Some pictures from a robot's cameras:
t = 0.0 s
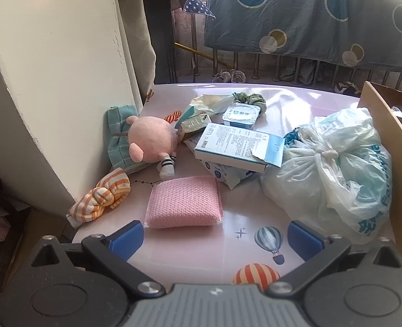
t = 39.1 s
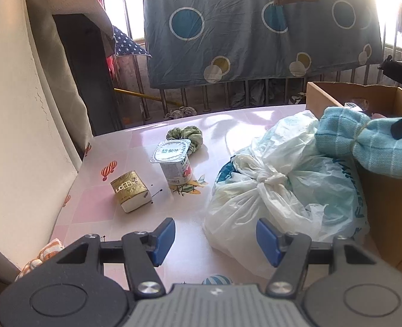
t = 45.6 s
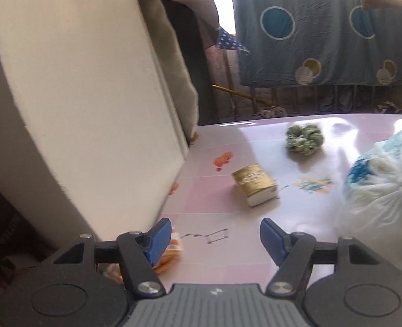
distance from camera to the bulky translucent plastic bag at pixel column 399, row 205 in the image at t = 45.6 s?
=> Roughly 17.7 centimeters.
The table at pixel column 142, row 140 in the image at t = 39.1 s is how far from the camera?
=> I'd say 54.1 centimeters.
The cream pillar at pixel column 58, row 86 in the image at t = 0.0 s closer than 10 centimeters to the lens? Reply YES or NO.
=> NO.
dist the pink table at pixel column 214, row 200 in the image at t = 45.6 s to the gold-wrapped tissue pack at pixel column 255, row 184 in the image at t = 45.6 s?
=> That's roughly 8.3 centimeters.
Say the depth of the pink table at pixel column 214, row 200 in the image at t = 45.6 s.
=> Its depth is about 39.9 centimeters.
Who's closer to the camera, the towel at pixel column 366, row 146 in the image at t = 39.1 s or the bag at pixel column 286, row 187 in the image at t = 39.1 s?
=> The towel is in front.
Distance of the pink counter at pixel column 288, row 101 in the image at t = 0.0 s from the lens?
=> It's 53.7 centimeters away.
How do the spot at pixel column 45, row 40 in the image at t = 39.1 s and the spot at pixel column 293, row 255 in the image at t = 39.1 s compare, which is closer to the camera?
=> That would be the spot at pixel column 293, row 255 in the image at t = 39.1 s.
